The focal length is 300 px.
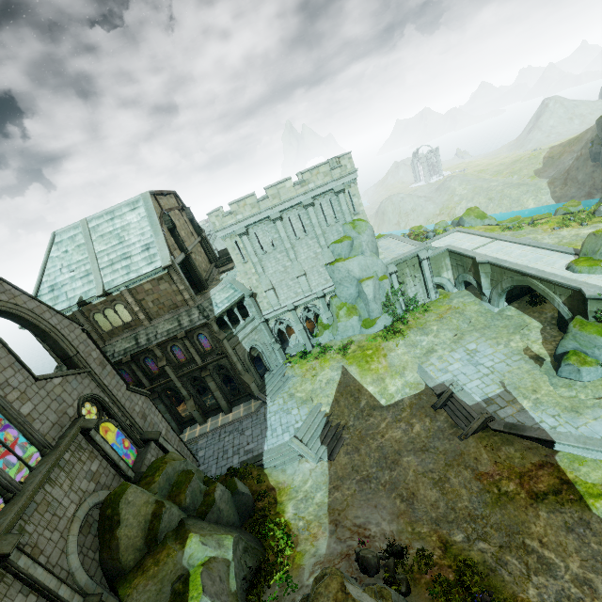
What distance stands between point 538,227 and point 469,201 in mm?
38550

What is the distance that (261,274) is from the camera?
29.1 meters

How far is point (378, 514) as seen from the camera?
17.4 metres

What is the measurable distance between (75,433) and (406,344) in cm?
2403

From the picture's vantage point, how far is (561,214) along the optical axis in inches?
1547

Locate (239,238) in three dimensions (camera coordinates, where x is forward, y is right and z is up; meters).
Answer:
(27.86, -5.70, 5.79)

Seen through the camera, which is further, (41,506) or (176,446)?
(176,446)

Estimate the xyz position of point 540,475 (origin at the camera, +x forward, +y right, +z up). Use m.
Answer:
(15.91, 12.65, -9.22)

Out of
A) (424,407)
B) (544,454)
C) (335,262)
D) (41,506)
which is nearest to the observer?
(41,506)

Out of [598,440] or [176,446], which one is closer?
[598,440]

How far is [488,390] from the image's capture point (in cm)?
2048

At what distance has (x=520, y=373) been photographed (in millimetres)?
20688

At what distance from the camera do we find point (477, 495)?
16.5 meters

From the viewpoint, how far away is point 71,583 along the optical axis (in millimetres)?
12031

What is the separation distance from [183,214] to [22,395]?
87.9 feet

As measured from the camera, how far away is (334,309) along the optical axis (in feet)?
101

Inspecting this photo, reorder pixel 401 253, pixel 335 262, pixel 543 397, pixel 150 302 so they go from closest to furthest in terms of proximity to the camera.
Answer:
pixel 543 397 < pixel 150 302 < pixel 335 262 < pixel 401 253

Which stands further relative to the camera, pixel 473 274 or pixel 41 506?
pixel 473 274

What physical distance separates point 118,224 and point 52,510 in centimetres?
2117

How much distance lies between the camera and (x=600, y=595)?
12.0 metres

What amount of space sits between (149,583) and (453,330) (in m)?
26.3

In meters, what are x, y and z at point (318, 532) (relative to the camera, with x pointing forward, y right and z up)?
(16.77, 0.97, -12.91)

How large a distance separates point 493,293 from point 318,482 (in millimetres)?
21582
